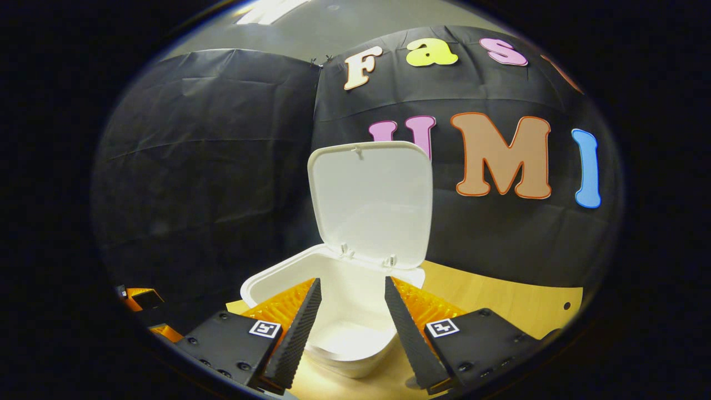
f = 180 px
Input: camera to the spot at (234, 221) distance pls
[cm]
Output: 90.6
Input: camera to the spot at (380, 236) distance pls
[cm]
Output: 27.3
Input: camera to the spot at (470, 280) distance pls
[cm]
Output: 52.0
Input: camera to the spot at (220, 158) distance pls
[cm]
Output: 80.0
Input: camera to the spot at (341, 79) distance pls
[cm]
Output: 72.9
